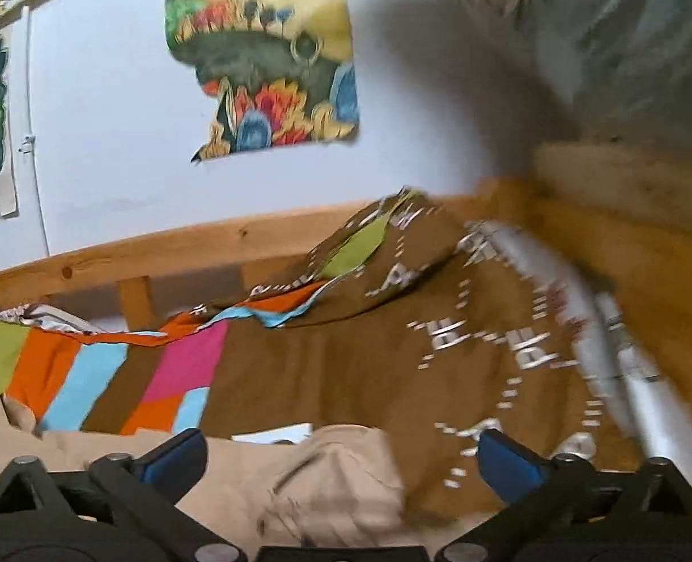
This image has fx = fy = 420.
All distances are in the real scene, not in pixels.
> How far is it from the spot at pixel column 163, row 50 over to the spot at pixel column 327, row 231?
I get 37.1 centimeters.
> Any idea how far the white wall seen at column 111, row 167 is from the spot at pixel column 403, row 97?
approx 43.4 centimeters
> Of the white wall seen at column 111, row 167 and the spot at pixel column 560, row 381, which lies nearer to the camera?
The spot at pixel column 560, row 381 sits closer.
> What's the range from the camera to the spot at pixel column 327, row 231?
About 51.2 centimeters from the camera.
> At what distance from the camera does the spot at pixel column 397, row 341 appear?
Around 34.0 centimeters.
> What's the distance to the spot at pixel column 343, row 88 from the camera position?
53.5 centimeters.
